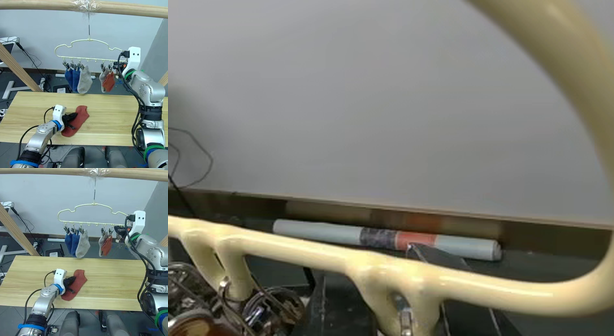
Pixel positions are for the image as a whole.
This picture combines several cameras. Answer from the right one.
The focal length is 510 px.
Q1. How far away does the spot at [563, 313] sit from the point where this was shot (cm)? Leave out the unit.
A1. 6.7

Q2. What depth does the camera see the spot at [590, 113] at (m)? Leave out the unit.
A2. 0.057

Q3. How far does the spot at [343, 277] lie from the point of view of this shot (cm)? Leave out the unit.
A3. 8.0

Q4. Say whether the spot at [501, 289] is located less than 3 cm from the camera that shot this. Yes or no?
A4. no

